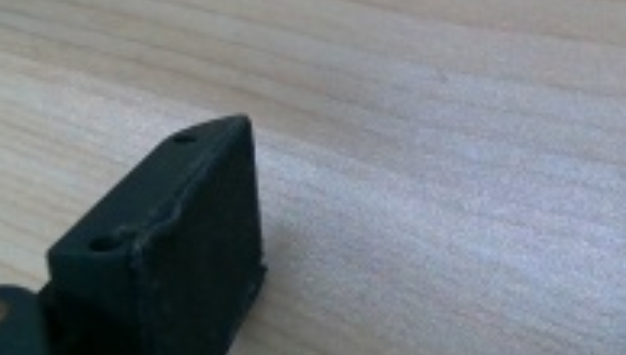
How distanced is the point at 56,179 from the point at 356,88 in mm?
50

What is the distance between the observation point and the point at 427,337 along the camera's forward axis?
0.100m

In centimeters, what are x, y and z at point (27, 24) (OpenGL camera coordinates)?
(-5.0, 2.8, -13.6)

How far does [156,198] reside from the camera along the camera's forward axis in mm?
72

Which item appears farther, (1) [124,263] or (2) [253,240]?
(2) [253,240]

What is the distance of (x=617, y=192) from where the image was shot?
104 millimetres

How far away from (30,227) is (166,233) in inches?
2.24

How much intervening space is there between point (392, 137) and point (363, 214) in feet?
0.046

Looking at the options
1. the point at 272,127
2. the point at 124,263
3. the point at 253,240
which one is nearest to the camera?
the point at 124,263

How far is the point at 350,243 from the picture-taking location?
108 millimetres

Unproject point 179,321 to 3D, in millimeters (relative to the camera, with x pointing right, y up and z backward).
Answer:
(-12, -14, -72)

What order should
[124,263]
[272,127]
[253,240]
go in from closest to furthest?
[124,263], [253,240], [272,127]

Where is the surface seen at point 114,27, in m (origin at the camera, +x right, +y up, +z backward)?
(-0.035, 0.027, -0.132)

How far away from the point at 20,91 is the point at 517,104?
8.4 centimetres

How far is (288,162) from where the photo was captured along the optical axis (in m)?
0.115

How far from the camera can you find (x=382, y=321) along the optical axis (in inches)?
4.01

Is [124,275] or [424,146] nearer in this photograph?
[124,275]

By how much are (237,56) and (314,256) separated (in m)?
0.040

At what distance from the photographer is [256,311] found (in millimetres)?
106

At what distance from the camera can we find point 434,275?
0.103 metres

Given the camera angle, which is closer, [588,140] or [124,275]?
[124,275]

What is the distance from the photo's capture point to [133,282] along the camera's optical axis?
65mm
